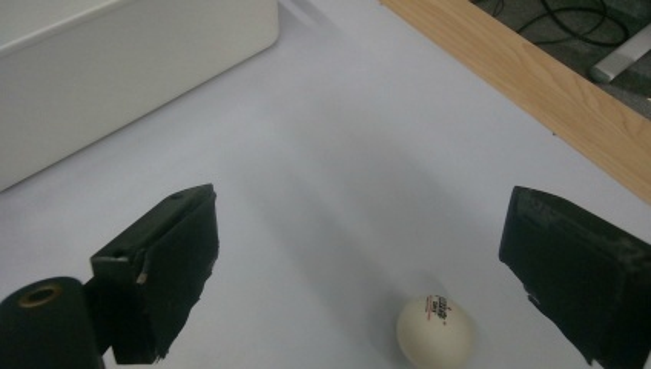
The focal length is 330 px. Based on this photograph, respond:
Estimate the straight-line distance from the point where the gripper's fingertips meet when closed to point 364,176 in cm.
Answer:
14.1

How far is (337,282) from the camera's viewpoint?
219 millimetres

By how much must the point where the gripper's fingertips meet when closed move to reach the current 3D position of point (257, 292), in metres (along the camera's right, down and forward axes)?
(-0.053, 0.064, 0.103)

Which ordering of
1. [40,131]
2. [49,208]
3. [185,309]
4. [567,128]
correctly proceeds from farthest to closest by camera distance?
[567,128]
[49,208]
[40,131]
[185,309]

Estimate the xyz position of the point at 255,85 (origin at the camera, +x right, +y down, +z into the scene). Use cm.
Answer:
(-5.9, -8.5, 28.6)

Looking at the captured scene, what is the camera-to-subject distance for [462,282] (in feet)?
0.72

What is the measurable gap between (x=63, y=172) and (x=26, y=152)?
0.03 metres

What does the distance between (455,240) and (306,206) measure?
0.350ft

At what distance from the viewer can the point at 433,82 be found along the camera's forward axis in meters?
0.29

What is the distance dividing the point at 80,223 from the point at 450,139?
0.28m

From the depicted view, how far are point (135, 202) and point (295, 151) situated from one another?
0.401 ft

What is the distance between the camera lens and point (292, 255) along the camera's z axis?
22.6 cm

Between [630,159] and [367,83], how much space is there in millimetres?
226

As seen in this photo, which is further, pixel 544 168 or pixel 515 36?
pixel 515 36

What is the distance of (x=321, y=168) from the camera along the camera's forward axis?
0.25 metres

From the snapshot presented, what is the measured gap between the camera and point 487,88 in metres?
0.29

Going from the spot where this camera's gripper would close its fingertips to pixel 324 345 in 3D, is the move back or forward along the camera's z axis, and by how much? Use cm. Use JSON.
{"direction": "forward", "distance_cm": 9.0}

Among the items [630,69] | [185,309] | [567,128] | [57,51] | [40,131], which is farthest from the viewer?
[630,69]

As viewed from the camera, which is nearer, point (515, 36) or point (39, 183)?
point (39, 183)

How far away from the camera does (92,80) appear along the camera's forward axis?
0.21 metres

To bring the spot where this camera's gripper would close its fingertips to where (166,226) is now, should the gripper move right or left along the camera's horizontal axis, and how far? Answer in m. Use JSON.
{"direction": "left", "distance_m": 0.040}

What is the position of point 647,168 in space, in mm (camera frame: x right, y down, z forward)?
(262, -13, 270)

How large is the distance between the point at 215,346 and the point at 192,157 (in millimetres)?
136

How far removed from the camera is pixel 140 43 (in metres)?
0.22

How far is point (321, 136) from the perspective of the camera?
0.27 meters

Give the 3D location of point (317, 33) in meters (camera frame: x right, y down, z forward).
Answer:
(-0.007, -0.142, 0.313)
